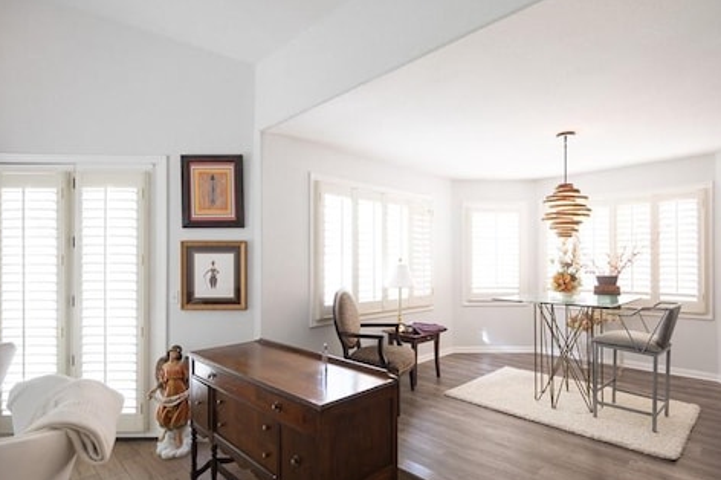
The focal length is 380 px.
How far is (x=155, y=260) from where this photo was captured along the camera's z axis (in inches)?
127

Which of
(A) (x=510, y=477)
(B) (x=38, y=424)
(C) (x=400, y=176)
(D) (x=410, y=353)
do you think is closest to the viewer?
(B) (x=38, y=424)

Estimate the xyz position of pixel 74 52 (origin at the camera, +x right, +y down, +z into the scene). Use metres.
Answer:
(-2.16, -1.42, 3.26)

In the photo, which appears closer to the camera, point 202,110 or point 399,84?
point 399,84

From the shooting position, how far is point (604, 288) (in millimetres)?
3326

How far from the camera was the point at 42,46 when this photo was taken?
10.6ft

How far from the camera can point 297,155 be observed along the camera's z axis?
11.6ft

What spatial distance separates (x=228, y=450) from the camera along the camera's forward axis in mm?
2191

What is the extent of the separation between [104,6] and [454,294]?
4.50 metres

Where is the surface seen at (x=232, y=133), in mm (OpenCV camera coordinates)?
(-1015, -859, 3315)

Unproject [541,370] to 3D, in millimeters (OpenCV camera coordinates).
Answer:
(2109, 1511, 4151)

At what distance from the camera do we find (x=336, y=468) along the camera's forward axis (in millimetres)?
1668

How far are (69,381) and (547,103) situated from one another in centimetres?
318

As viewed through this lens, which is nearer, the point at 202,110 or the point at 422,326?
the point at 202,110

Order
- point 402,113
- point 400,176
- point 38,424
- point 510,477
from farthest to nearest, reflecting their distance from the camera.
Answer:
point 400,176, point 402,113, point 510,477, point 38,424

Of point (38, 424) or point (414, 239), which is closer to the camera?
point (38, 424)

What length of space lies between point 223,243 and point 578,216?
117 inches

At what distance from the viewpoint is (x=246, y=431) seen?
209 cm

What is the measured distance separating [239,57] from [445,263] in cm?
332

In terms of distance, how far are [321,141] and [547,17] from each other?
2215mm

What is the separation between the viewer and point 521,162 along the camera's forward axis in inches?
169

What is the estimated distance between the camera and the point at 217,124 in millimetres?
3320

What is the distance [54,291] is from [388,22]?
123 inches
